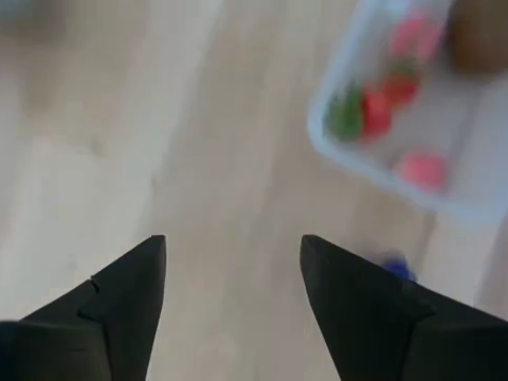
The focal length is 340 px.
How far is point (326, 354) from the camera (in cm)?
23.4
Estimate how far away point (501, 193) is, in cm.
23.3
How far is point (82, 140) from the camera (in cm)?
25.3
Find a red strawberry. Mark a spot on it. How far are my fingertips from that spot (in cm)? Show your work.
Where the fingertips would meet: at (236, 253), depth ≈ 11.0 cm
Red strawberry: at (377, 110), depth ≈ 22.2 cm
Ahead = object depth - fingertip depth = 22.2 - 11.0 = 11.2 cm
Right of the fingertips ≈ 10.2 cm
Down from the fingertips ≈ -7.3 cm
Distance = √(ahead² + right² + down²) = √(11.2² + 10.2² + (-7.3)²) = 16.8 cm
